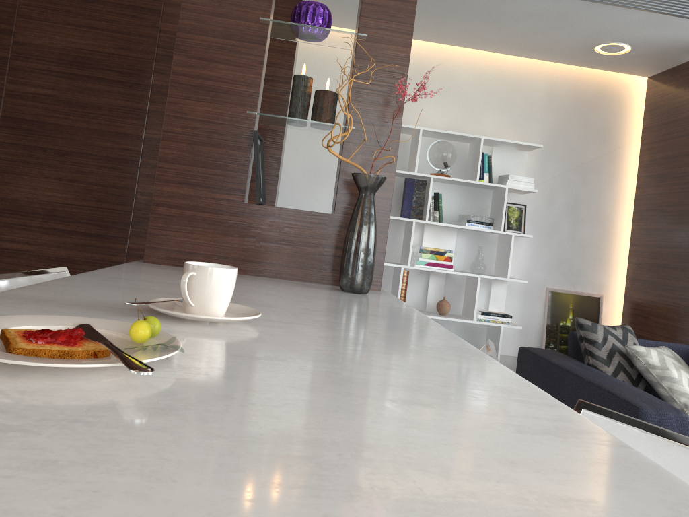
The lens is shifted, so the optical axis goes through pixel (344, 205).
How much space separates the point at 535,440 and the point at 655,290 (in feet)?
14.9

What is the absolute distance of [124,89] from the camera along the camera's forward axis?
3.01 metres

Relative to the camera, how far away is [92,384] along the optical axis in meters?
0.54

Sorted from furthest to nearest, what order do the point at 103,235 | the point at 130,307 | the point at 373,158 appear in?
the point at 103,235
the point at 373,158
the point at 130,307

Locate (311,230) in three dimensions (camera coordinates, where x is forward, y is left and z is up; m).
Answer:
(1.83, 0.10, -0.08)

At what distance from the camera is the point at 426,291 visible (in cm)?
487

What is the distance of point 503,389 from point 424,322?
0.54 m

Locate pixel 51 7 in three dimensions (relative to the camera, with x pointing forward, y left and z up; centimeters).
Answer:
(299, 147, 99)

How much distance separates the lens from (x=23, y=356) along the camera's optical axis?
0.55 meters

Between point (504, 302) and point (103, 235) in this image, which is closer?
point (103, 235)

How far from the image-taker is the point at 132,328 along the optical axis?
0.65 meters

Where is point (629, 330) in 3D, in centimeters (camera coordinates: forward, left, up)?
(274, -132, -58)

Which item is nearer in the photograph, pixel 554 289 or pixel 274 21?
pixel 274 21

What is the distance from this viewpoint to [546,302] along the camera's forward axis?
16.2 feet

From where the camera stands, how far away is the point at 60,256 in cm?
295

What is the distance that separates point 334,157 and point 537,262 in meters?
1.91

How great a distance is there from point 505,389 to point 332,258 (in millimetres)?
1136

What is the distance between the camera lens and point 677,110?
4532 mm

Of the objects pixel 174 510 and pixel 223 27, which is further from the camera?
pixel 223 27

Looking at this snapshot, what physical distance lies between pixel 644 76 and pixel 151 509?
5478 millimetres

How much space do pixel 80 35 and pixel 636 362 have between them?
9.92 ft

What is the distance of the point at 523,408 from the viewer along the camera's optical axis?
25.5 inches

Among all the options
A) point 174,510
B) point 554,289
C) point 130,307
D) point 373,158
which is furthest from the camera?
point 554,289
